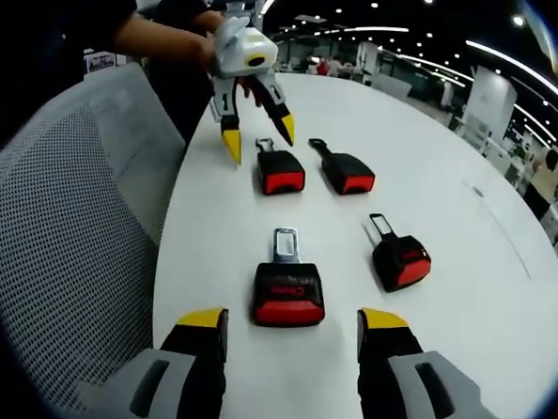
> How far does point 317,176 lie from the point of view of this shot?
I'd say 27.3 centimetres.
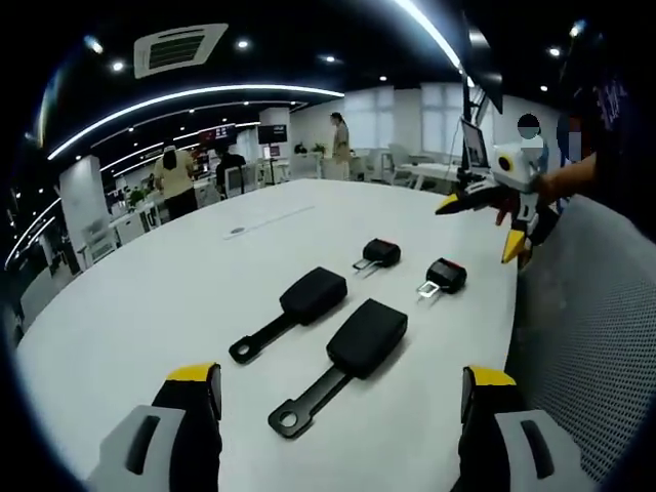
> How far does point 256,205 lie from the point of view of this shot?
I'd say 72.8 centimetres.
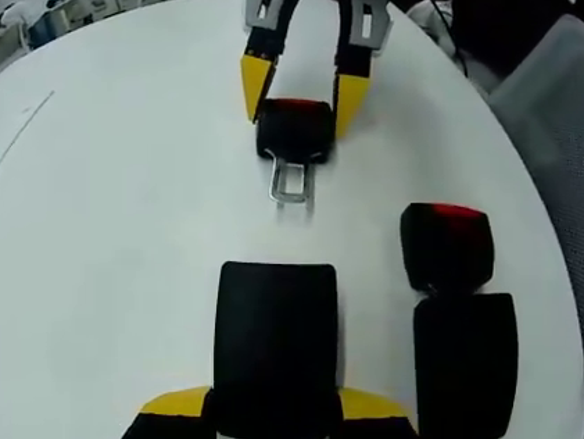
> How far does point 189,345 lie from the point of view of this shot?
I'd say 12.9 centimetres.
